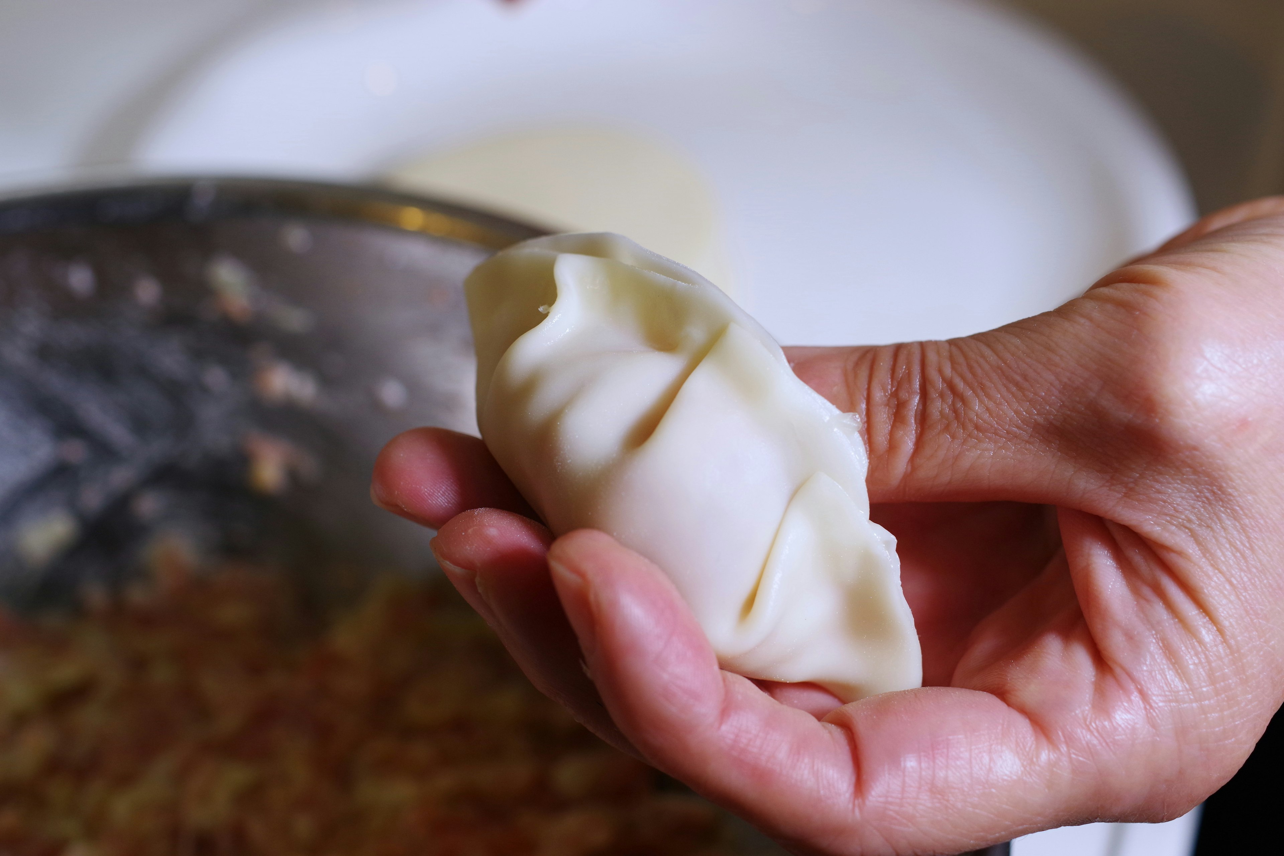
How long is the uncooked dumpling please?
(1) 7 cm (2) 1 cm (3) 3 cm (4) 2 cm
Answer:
1
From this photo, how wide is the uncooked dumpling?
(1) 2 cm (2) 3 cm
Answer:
2
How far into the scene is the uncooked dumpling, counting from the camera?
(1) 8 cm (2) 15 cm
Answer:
2
